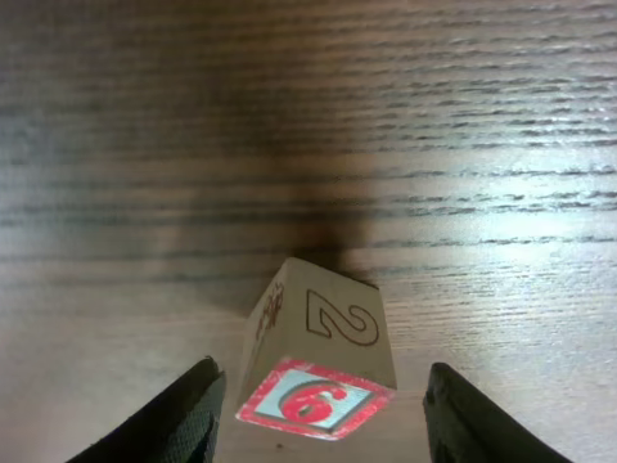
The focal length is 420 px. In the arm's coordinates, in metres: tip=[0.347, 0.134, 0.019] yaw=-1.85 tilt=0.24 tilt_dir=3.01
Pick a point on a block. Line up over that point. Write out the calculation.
Block: pixel (318, 383)
Where the gripper would land: (320, 383)
Gap right in the picture ≈ 0.000 m
Gap up in the picture ≈ 0.004 m
Picture right, in the arm's axes = (cos(yaw), sin(yaw)) = (cos(-1.85), sin(-1.85)) = (-0.276, -0.961)
Picture up, in the arm's axes = (-sin(yaw), cos(yaw)) = (0.961, -0.276)
Move = gap right * picture right + gap up * picture up = 0.000 * (-0.276, -0.961) + 0.004 * (0.961, -0.276) = (0.004, -0.001) m
Goal = tip + move = (0.347, 0.134) + (0.004, -0.001) = (0.351, 0.133) m
Length of the move = sqrt(0.004^2 + (-0.001)^2) = 0.004 m
Already lined up (within 0.02 m)? 0.004 < 0.02, so yes
